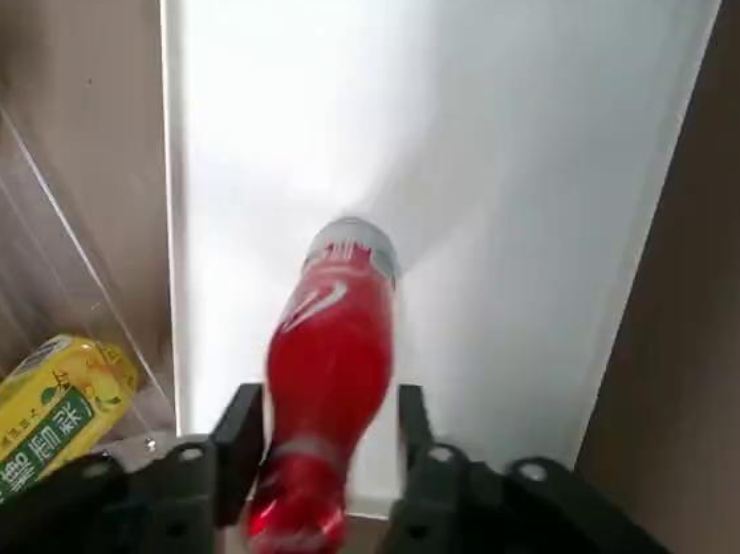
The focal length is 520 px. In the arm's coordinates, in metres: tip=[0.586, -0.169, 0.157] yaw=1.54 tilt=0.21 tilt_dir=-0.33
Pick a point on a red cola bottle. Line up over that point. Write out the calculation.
Red cola bottle: at (332, 343)
Spot straight below the gripper: (331, 411)
Error right in the image ~ -0.002 m
Error up in the image ~ 0.011 m
Image right, in the arm's axes = (cos(yaw), sin(yaw)) = (cos(1.54), sin(1.54)) = (0.031, 1.000)
Image up, in the arm's axes = (-sin(yaw), cos(yaw)) = (-1.000, 0.031)
Move = error right * image right + error up * image up = -0.002 * (0.031, 1.000) + 0.011 * (-1.000, 0.031) = (-0.011, -0.002) m
New position = tip + move = (0.586, -0.169) + (-0.011, -0.002) = (0.575, -0.171) m
Distance to move = sqrt((-0.011)**2 + (-0.002)**2) = 0.011 m
Lined up already (within 0.02 m)? 0.011 < 0.02, so yes
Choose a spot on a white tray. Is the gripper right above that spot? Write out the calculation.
White tray: at (529, 118)
Spot straight below the gripper: (331, 411)
Error right in the image ~ 0.087 m
Error up in the image ~ 0.073 m
Image right, in the arm's axes = (cos(yaw), sin(yaw)) = (cos(1.54), sin(1.54)) = (0.031, 1.000)
Image up, in the arm's axes = (-sin(yaw), cos(yaw)) = (-1.000, 0.031)
Move = error right * image right + error up * image up = 0.087 * (0.031, 1.000) + 0.073 * (-1.000, 0.031) = (-0.070, 0.089) m
New position = tip + move = (0.586, -0.169) + (-0.070, 0.089) = (0.516, -0.080) m
Distance to move = sqrt((-0.070)**2 + 0.089**2) = 0.113 m
Lined up (within 0.02 m)? 0.113 >= 0.02, so no
